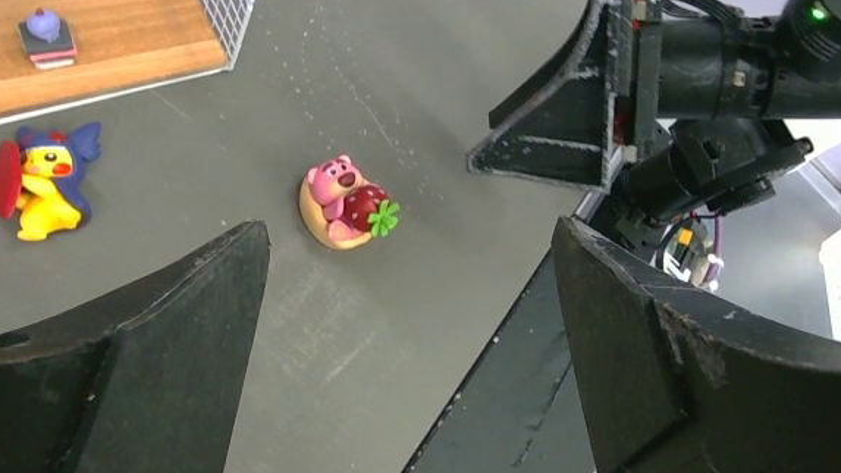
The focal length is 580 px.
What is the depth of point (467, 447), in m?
0.38
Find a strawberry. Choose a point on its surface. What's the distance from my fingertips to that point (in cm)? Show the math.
Where the fingertips would meet: pixel (407, 233), depth: about 14.9 cm
Strawberry: pixel (372, 210), depth: about 36.6 cm
Ahead = object depth - fingertip depth = 36.6 - 14.9 = 21.7 cm
Right of the fingertips: about -2.1 cm
Down from the fingertips: about 1.3 cm
Total distance = sqrt(ahead^2 + right^2 + down^2) = sqrt(21.7^2 + (-2.1)^2 + 1.3^2) = 21.8 cm
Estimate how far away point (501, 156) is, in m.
0.32
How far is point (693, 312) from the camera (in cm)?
8.5
